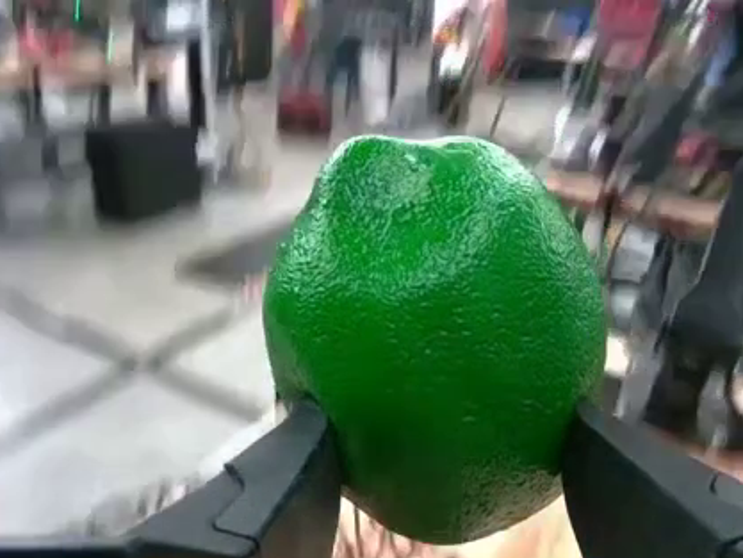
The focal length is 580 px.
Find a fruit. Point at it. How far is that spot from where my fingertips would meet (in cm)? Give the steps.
Where the fingertips would meet: at (461, 426), depth ≈ 11.0 cm
Fruit: at (433, 303), depth ≈ 8.9 cm
Forward = object depth - fingertip depth = 8.9 - 11.0 = -2.1 cm
Right of the fingertips ≈ -0.6 cm
Down from the fingertips ≈ -2.2 cm
Straight-line distance = √(forward² + right² + down²) = √((-2.1)² + (-0.6)² + (-2.2)²) = 3.1 cm
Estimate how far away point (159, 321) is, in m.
2.573
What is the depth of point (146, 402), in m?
2.067
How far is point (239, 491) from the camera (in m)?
0.067
